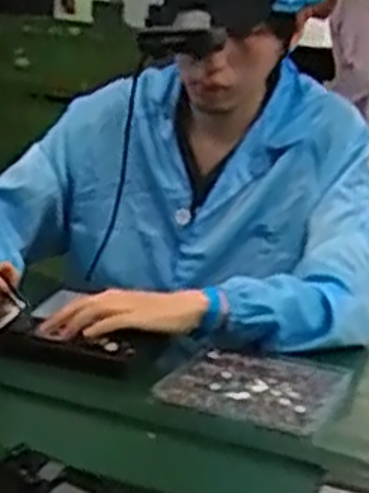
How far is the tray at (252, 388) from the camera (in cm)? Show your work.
Endpoints: (170, 372), (337, 407)
True span ≈ 18.2 cm
Apparent span = sqrt((337 - 170)^2 + (407 - 372)^2) = 171 px
Focal length ≈ 990 px
Distance = focal length * true span / apparent span = 990 * 18.2 / 171 = 105.4 cm
